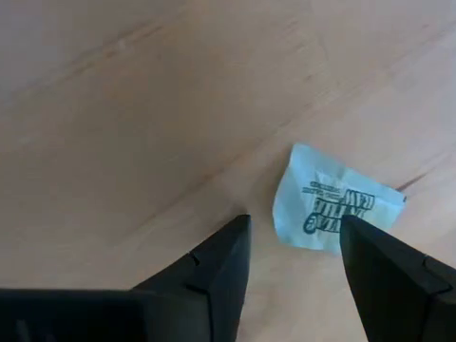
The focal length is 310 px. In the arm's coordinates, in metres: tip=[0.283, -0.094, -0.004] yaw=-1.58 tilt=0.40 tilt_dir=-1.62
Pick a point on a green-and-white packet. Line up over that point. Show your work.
Green-and-white packet: at (332, 201)
Spot straight below the gripper: (282, 223)
Offset right in the picture ~ 0.020 m
Offset up in the picture ~ 0.005 m
Picture right, in the arm's axes = (cos(yaw), sin(yaw)) = (cos(-1.58), sin(-1.58)) = (-0.009, -1.000)
Picture up, in the arm's axes = (-sin(yaw), cos(yaw)) = (1.000, -0.009)
Move = offset right * picture right + offset up * picture up = 0.020 * (-0.009, -1.000) + 0.005 * (1.000, -0.009) = (0.005, -0.020) m
Target = tip + move = (0.283, -0.094) + (0.005, -0.020) = (0.288, -0.114) m
Distance to move = sqrt(0.005**2 + (-0.020)**2) = 0.021 m
Already lined up (within 0.02 m)? 0.021 >= 0.02, so no
